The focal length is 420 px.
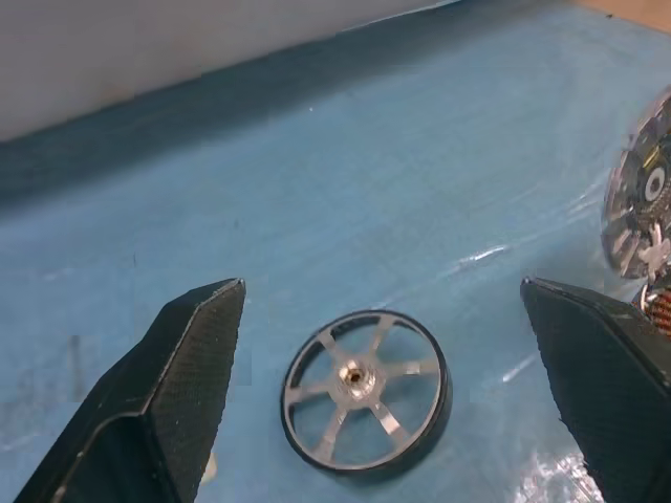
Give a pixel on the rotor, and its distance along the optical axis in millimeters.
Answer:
(365, 390), 196 millimeters

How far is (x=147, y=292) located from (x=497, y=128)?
31.0 cm

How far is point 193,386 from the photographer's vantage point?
0.07 meters

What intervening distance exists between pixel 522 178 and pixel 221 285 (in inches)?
10.91

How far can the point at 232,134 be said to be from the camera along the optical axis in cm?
38.8

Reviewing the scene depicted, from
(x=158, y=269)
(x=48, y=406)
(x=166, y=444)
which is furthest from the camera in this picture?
(x=158, y=269)

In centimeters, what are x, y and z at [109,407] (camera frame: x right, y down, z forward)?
(-3.4, 2.2, 6.0)

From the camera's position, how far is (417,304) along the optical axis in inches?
9.63

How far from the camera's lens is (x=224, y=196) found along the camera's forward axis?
33.0 centimetres

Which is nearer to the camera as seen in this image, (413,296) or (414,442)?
(414,442)

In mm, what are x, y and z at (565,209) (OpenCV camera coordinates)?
(158, -32, 285)

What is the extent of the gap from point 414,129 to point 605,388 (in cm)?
32.2

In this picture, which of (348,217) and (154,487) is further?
(348,217)

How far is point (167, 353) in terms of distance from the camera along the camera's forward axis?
0.221ft

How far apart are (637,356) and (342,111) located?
36.5 cm

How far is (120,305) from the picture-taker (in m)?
0.28

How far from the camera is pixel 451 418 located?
0.652ft

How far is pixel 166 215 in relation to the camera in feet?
1.07
